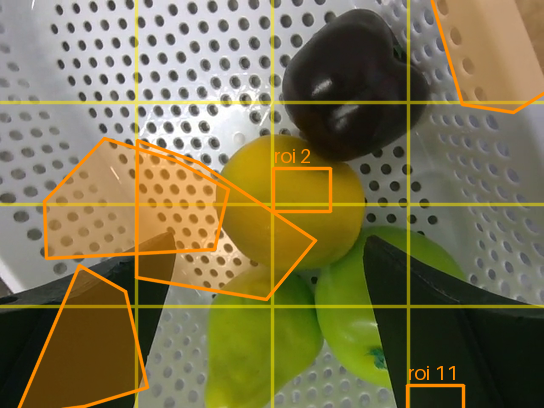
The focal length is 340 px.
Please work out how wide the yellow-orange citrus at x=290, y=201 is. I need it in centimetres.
I'd put it at 7.2 centimetres.

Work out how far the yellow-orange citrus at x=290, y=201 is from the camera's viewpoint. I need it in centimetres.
It's about 14.4 centimetres away.

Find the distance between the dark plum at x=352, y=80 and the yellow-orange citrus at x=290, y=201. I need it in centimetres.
About 5.6 centimetres, straight-line.

